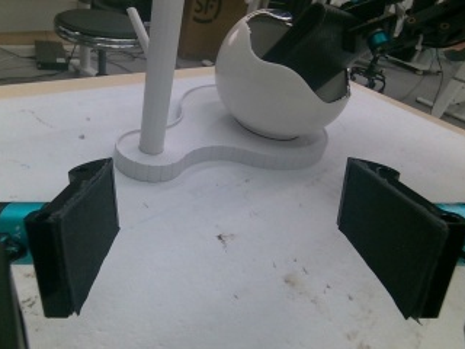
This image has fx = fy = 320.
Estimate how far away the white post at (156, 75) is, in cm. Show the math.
Physical size ≈ 1.8 cm
Edges: (146, 74), (172, 78)
Apparent size = √((172 - 146)² + (78 - 74)²) = 26 px
Depth = focal length · physical size / apparent size = 320 · 1.8 / 26 = 22.2 cm
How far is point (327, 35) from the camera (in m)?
0.262
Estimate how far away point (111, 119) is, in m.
0.314
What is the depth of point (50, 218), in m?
0.067
